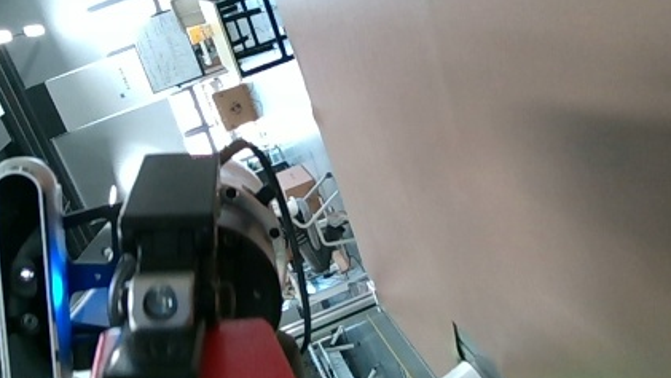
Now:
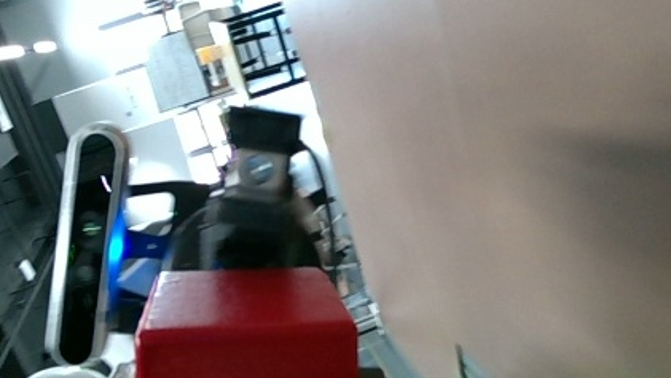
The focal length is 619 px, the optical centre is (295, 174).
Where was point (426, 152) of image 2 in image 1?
[416, 131]
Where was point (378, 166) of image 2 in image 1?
[369, 145]
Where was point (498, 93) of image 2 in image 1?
[486, 71]
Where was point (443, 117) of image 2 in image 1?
[432, 95]
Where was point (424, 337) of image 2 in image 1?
[421, 315]
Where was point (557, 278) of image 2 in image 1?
[550, 258]
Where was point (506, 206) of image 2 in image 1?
[497, 186]
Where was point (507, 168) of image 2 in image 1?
[498, 147]
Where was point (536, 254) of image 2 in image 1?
[529, 234]
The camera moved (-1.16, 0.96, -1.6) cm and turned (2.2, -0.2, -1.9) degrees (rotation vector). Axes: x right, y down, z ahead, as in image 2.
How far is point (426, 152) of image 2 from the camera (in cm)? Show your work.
In image 1: (416, 131)
Lens distortion: small
Without the rotation = (416, 131) rotated by (-2.2, 0.2, 1.9) degrees = (419, 159)
Disparity in x = 419 − 426 = -7 px, too small to triangulate
Depth ≈ 80.0 cm
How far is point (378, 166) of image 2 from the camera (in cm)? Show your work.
In image 1: (369, 145)
Lens distortion: small
Without the rotation = (369, 145) rotated by (-2.2, 0.2, 1.9) degrees = (372, 171)
Disparity in x = 372 − 378 = -6 px, too small to triangulate
Depth ≈ 105.5 cm
